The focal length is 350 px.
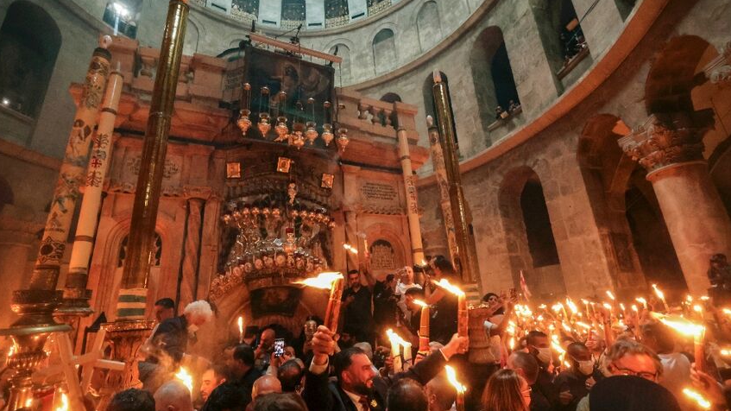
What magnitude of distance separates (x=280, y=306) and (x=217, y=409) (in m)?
4.48

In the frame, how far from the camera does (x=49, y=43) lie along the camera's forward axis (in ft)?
40.7

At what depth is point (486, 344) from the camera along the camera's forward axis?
3.09 m

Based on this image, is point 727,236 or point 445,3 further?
point 445,3

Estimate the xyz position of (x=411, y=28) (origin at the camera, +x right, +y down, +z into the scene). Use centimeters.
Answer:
(224, -870, 1727)

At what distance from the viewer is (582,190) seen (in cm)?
1003

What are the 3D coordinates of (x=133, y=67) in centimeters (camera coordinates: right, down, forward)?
(-468, -277, 709)

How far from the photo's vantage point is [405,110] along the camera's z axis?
9.16m

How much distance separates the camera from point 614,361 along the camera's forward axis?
2.50 m

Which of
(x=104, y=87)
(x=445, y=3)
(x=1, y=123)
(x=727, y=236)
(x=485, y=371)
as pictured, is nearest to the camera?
(x=485, y=371)

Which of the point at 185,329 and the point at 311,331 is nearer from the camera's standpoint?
the point at 311,331

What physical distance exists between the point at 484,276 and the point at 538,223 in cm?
380

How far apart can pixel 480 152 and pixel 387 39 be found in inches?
346

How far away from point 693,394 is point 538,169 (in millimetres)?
9576

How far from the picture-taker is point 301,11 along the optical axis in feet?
65.5

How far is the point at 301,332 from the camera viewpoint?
654 centimetres

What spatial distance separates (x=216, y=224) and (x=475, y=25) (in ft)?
42.7

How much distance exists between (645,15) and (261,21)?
687 inches

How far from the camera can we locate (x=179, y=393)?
96.7 inches

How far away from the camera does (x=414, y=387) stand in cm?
211

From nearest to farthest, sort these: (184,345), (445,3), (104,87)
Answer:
(184,345)
(104,87)
(445,3)

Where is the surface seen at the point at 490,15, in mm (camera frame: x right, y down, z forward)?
(4849, -7383, 13658)

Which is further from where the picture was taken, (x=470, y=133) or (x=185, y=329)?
(x=470, y=133)
